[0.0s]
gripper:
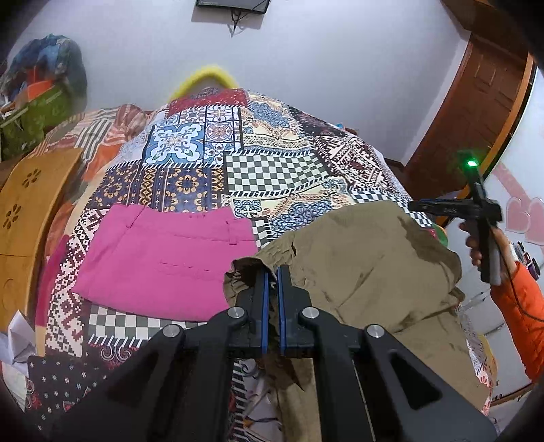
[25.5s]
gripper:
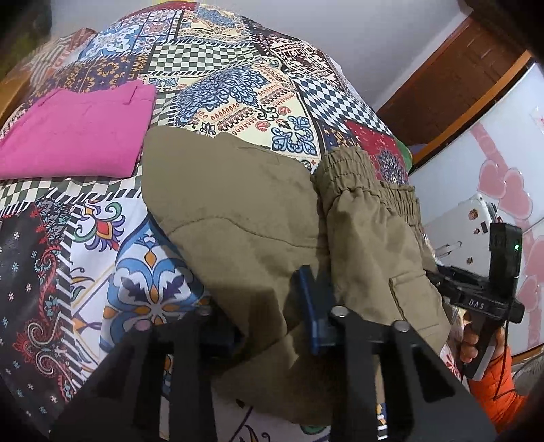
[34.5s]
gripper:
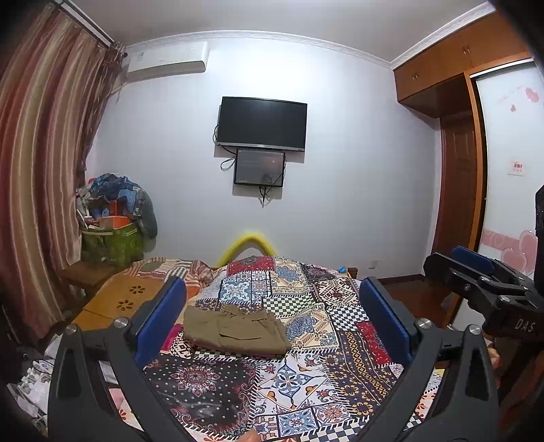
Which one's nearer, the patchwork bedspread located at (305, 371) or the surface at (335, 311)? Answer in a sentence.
It's the patchwork bedspread located at (305, 371).
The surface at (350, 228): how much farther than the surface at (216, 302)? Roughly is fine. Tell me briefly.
113cm behind.
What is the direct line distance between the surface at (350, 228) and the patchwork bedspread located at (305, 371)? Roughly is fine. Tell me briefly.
164cm or so.
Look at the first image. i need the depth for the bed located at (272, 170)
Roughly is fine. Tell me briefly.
Looks like 43cm.
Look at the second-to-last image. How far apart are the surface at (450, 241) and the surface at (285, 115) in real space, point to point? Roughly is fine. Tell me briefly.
roughly 94cm
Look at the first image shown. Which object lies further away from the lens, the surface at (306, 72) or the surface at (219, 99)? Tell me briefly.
Farther: the surface at (306, 72)
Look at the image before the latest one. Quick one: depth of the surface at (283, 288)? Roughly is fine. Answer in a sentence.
That's 10cm.
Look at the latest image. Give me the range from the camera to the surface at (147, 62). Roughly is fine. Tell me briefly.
128cm or so.
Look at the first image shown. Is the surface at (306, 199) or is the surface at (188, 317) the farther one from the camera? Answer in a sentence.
The surface at (306, 199) sits farther back.
